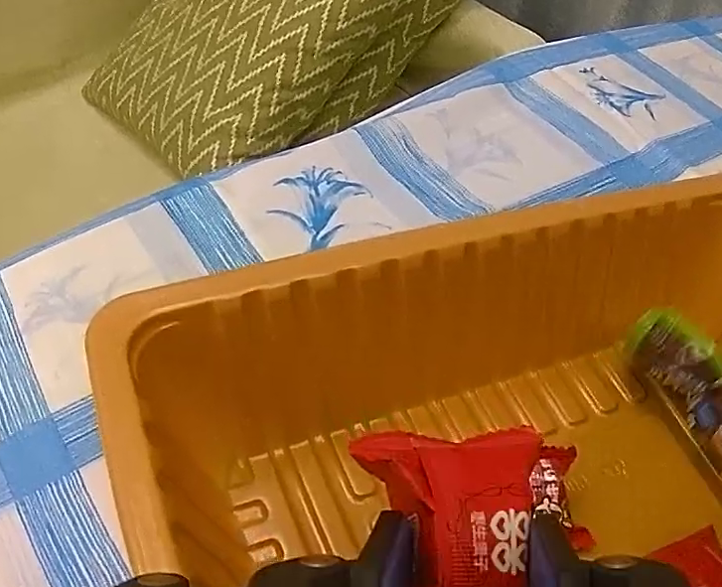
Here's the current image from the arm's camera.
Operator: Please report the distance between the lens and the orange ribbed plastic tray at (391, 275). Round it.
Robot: roughly 0.25 m
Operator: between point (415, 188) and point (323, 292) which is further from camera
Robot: point (415, 188)
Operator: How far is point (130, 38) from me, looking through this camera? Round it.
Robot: roughly 0.96 m
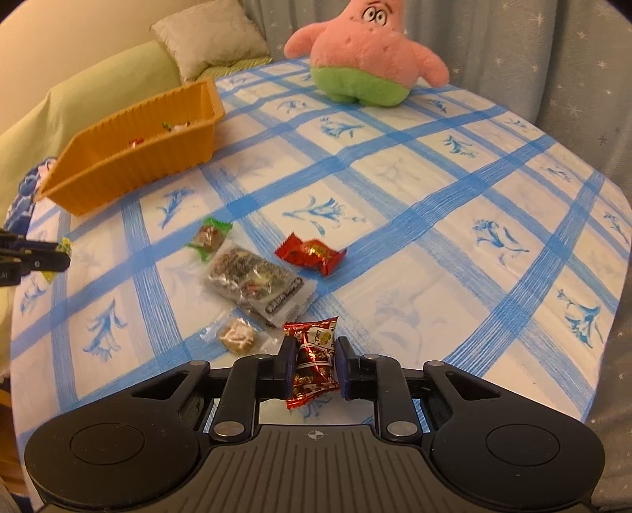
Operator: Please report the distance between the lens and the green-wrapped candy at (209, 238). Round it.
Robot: roughly 0.24 m
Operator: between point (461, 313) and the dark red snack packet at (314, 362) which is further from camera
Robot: point (461, 313)
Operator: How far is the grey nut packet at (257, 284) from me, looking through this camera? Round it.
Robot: roughly 0.20 m
